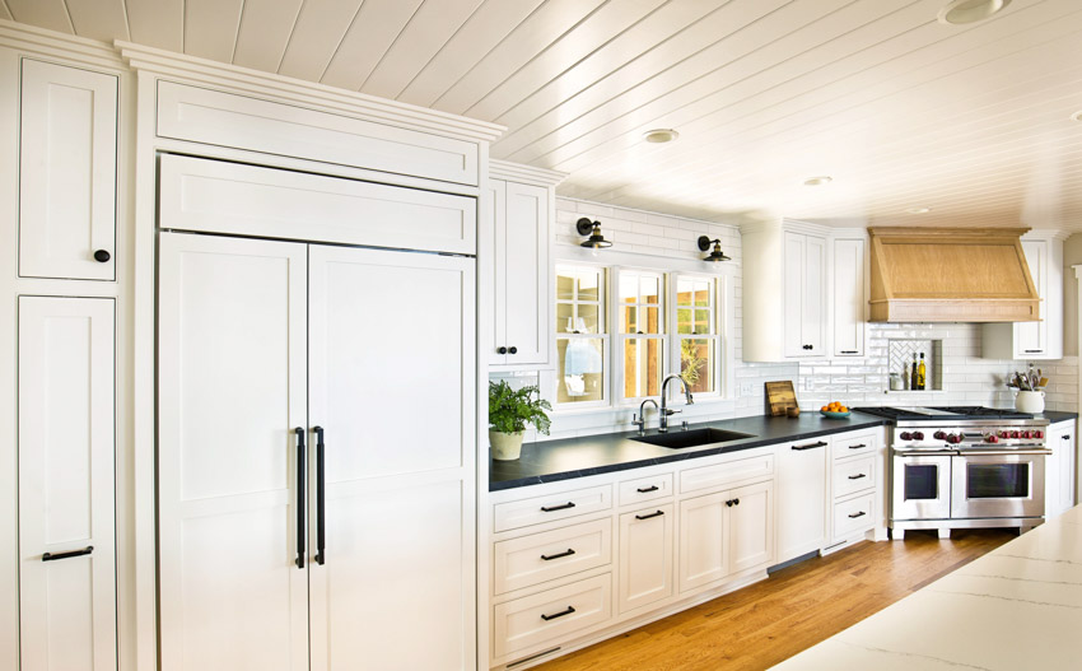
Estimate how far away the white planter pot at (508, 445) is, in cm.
293.4
